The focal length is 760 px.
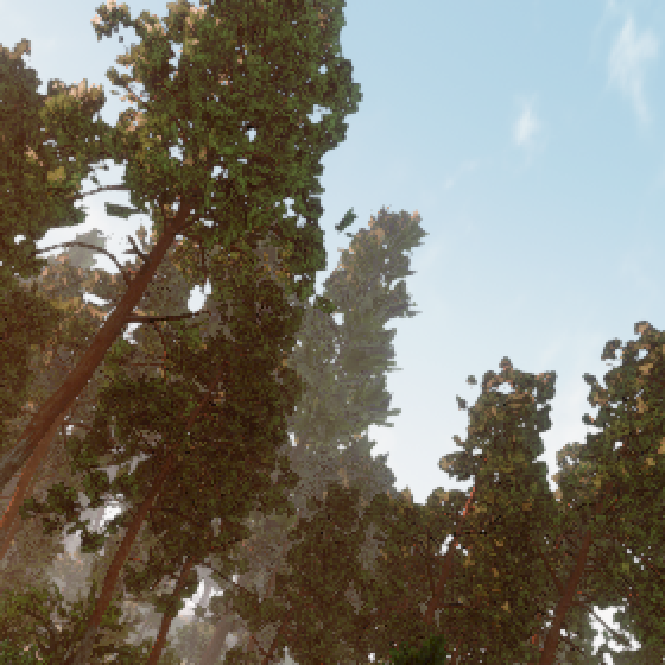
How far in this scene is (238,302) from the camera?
163 feet

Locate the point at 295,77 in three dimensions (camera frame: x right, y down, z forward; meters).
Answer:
(-2.37, -15.81, 49.05)

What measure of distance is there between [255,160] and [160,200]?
7583 millimetres

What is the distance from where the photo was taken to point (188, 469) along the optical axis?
143 ft

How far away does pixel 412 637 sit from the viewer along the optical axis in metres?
46.8

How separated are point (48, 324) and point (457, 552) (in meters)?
33.6

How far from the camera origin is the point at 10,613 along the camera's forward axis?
45.6 metres

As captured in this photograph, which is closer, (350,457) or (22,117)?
(22,117)

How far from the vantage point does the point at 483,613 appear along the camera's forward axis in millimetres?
45565

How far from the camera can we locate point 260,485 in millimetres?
50644

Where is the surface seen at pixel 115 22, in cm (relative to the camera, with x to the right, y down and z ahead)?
(-1196, -1682, 4310)

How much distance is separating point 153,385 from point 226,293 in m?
15.3

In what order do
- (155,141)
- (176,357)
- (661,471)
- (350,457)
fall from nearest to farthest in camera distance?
(155,141), (176,357), (661,471), (350,457)

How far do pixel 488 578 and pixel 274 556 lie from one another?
2717 centimetres

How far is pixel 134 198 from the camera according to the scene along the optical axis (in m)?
41.6

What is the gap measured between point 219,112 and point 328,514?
28.2 meters

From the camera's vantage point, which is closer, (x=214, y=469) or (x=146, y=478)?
(x=214, y=469)

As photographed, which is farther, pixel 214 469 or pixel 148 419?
pixel 214 469

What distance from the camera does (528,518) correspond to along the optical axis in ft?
165

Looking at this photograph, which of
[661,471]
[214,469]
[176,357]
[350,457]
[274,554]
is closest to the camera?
[214,469]

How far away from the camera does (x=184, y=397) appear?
43450 millimetres

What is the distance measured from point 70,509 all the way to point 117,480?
105 inches

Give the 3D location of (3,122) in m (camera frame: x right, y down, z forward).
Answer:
(-21.32, -13.40, 50.28)
